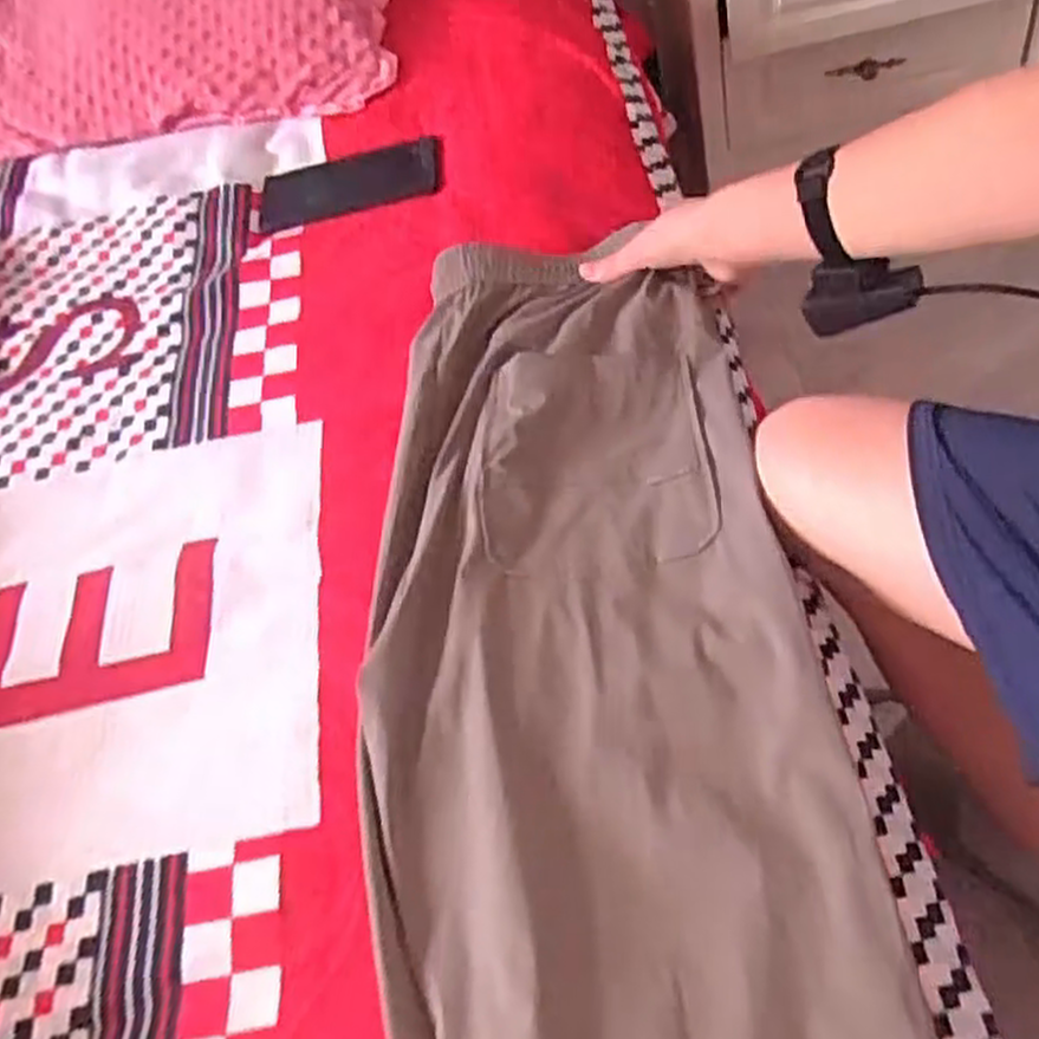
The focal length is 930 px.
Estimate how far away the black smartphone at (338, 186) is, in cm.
84.8
